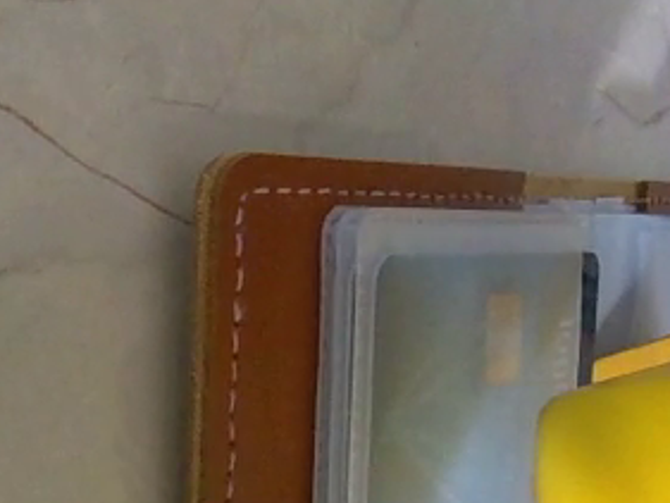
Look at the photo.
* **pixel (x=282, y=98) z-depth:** 103mm
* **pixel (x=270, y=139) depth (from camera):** 102mm
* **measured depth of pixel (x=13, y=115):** 77mm
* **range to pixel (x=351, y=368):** 97mm
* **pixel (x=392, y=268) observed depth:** 102mm
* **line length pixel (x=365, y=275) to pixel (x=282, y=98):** 22mm
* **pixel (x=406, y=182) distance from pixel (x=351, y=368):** 23mm
